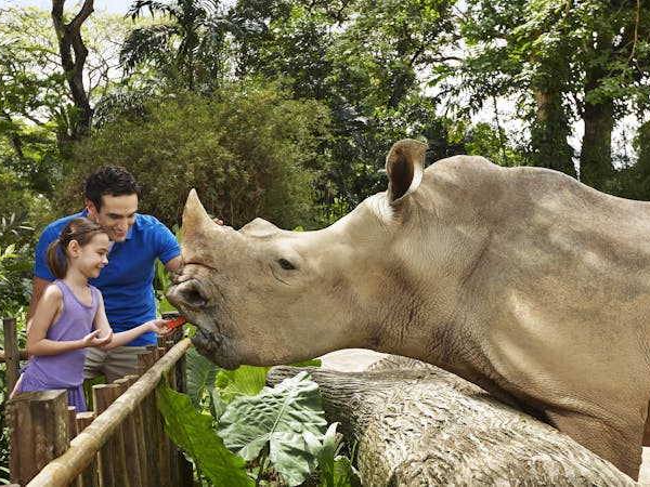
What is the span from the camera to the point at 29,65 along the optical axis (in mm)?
20480

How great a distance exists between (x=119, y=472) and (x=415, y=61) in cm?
1826

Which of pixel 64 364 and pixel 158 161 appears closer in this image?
pixel 64 364

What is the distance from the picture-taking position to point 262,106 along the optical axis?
15148 mm

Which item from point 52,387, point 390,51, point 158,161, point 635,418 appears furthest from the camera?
point 390,51

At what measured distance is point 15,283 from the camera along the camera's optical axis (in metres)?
6.95

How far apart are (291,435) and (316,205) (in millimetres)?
14106

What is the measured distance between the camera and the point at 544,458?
230 cm

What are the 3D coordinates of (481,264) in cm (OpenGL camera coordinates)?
(49, -7, -271)

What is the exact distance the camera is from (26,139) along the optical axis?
2205 centimetres

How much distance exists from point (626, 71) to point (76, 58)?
41.0ft

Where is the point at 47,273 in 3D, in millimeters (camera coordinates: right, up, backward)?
(-1118, -120, -3481)

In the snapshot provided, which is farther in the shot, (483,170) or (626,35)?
(626,35)

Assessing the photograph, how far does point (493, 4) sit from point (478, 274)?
1415 centimetres

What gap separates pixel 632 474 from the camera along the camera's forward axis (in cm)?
262

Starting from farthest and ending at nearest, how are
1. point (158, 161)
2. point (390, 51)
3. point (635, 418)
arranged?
point (390, 51)
point (158, 161)
point (635, 418)

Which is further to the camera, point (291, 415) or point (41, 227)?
point (41, 227)

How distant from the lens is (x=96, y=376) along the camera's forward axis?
3.92m

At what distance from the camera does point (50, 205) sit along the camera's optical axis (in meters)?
16.7

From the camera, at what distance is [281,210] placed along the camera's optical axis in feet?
48.8

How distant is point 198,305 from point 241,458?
2.45ft

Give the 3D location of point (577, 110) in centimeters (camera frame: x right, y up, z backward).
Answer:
(493, 259, -1674)

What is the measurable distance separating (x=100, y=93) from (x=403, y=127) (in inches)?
481
